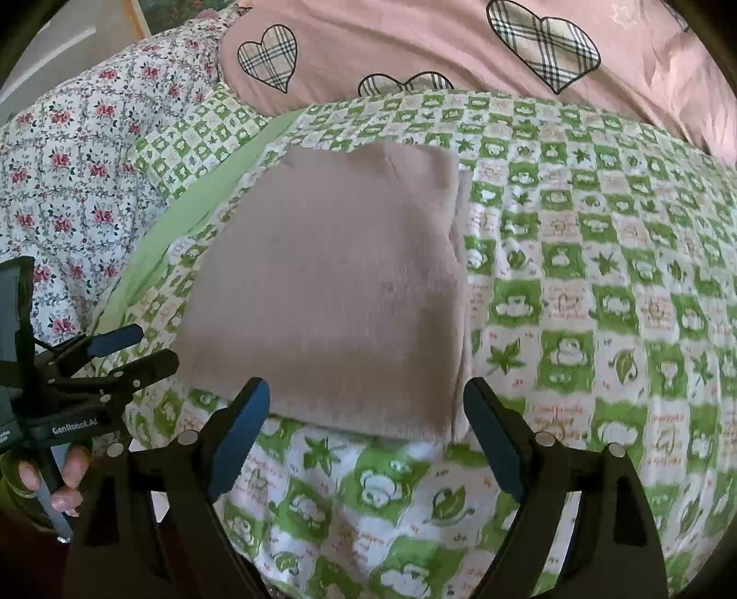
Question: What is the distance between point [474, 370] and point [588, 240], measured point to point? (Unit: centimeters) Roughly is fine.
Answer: 16

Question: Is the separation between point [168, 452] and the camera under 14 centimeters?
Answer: Yes

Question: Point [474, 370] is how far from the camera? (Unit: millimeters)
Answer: 171

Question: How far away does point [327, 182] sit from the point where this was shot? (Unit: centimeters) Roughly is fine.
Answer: 25

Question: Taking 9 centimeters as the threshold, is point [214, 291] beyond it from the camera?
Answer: Yes

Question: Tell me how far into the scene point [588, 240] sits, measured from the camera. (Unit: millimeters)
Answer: 191

